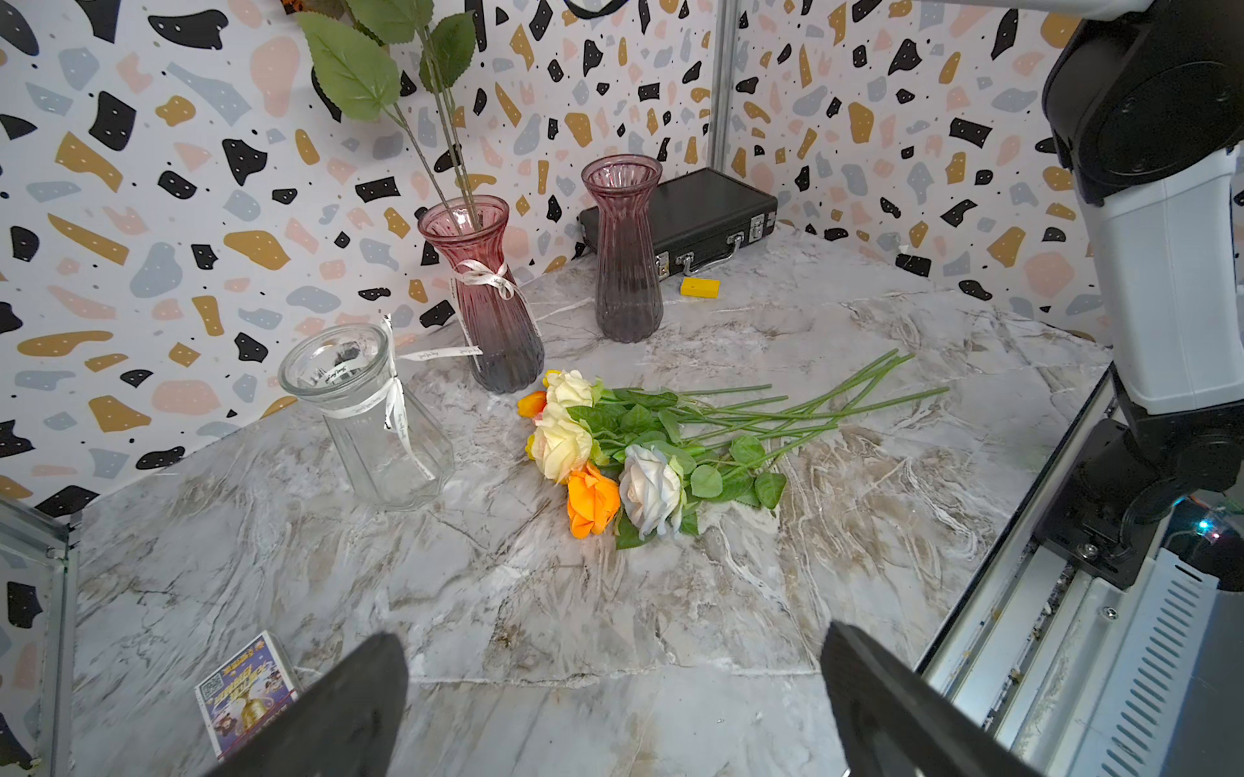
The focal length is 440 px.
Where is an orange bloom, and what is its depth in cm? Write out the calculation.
Pixel: (593, 503)
Opposite edges: (567, 503), (619, 495)
Span in pixels = √((619 − 567)² + (503 − 495)²) = 53 px
Real span ≈ 5.1 cm
Distance from the camera = focal length × real span ÷ span in pixels = 440 × 5.1 ÷ 53 = 42.3 cm
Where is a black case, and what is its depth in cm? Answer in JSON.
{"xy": [710, 214], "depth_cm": 74.2}
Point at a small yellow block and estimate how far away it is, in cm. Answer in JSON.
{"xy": [697, 287], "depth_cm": 69.4}
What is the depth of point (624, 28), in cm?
71.9
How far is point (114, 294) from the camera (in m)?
0.45
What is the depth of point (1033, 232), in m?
0.63
